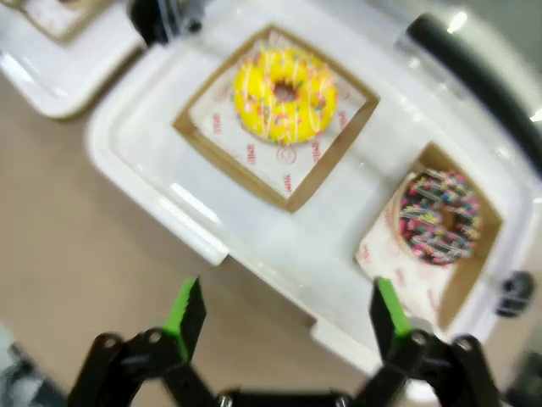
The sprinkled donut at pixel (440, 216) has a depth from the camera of 0.25m.
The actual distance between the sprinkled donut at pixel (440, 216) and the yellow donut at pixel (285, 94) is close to 0.18m.
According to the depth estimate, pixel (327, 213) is 0.28m from the camera.
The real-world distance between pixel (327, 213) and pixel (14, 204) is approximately 0.34m.
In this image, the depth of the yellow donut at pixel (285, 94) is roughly 0.27m.
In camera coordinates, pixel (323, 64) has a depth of 0.26m.
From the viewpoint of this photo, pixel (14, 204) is 0.26m away.
